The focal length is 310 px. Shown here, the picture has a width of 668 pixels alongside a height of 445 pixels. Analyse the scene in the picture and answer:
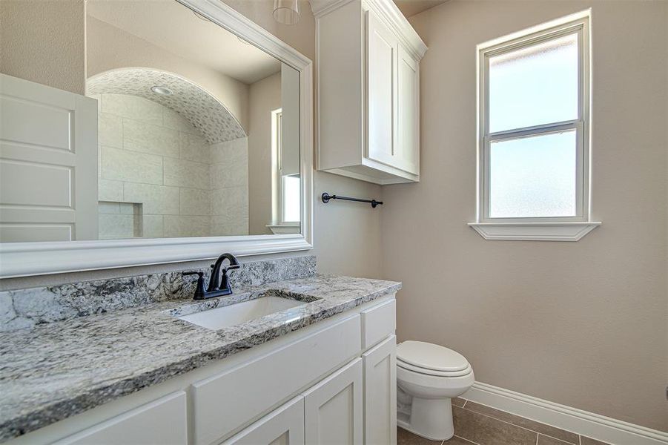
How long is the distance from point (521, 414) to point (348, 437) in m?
1.38

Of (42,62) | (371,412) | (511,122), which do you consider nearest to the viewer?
(42,62)

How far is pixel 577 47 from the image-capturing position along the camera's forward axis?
182 cm

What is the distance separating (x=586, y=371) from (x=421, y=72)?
2.14 meters

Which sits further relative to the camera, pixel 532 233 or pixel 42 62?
pixel 532 233

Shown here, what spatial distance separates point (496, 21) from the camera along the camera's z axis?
2.01 m

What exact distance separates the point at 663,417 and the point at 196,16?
113 inches

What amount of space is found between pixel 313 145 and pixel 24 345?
56.2 inches

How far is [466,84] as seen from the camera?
2.11 m

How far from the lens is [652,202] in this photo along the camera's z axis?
1.59 meters

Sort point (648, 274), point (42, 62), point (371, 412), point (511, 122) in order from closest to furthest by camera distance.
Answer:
point (42, 62), point (371, 412), point (648, 274), point (511, 122)

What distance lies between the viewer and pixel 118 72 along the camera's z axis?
104cm

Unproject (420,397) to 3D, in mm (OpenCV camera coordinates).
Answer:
(465, 936, 1678)

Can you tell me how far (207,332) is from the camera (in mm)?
784

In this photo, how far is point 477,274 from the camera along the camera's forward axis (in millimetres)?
2068

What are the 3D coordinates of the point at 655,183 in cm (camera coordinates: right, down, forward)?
(163, -20, 158)

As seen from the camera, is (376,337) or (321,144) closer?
(376,337)

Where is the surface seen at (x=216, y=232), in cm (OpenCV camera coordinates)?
(-49, 4, 132)

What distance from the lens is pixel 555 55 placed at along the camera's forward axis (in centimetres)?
190

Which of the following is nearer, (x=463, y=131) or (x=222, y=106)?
(x=222, y=106)

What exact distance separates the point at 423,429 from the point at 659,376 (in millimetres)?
1218

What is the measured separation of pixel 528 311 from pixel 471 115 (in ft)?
4.27

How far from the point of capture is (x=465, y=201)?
2.11m
